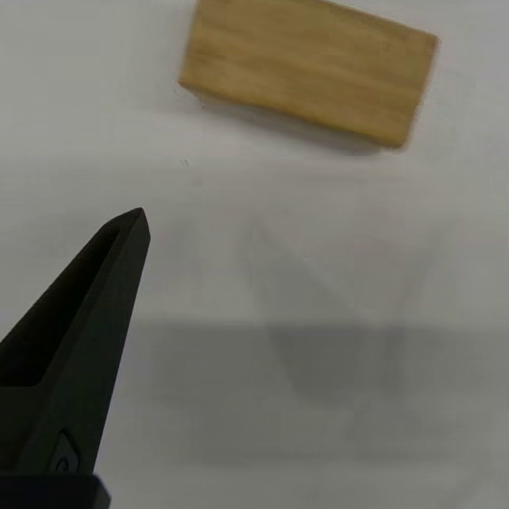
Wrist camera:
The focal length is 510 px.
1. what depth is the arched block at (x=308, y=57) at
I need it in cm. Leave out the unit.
12.5
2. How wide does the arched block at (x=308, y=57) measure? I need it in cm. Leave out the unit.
2.9
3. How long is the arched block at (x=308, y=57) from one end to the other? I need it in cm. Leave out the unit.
5.9
